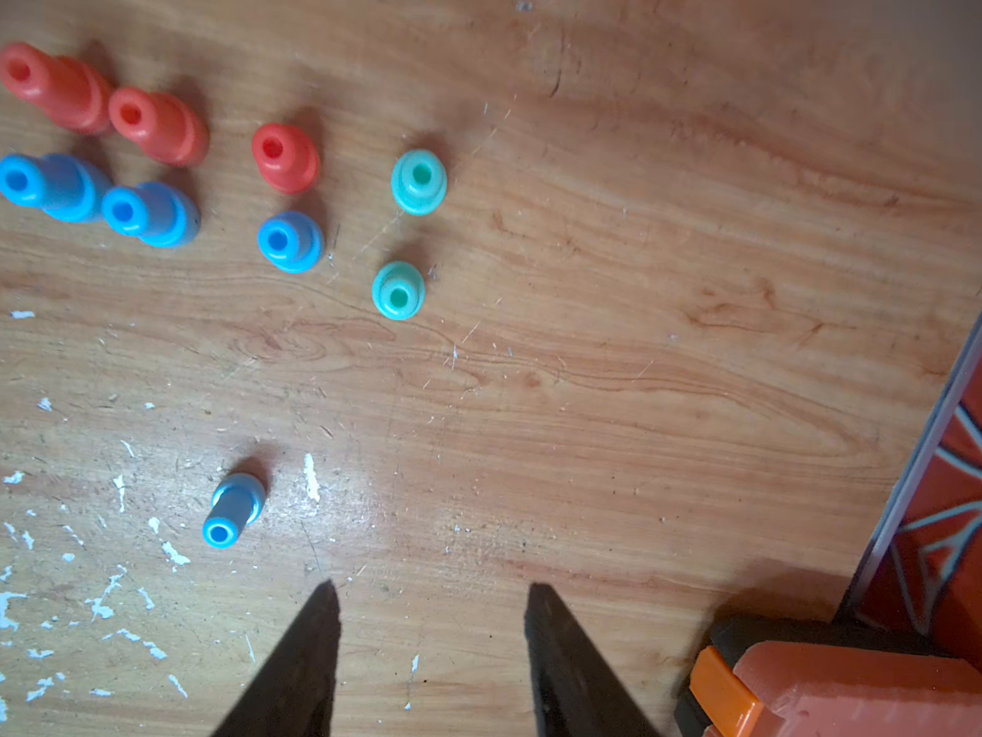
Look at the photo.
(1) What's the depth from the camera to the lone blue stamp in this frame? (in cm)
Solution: 21.2 cm
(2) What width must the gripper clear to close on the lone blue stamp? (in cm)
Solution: 2.3 cm
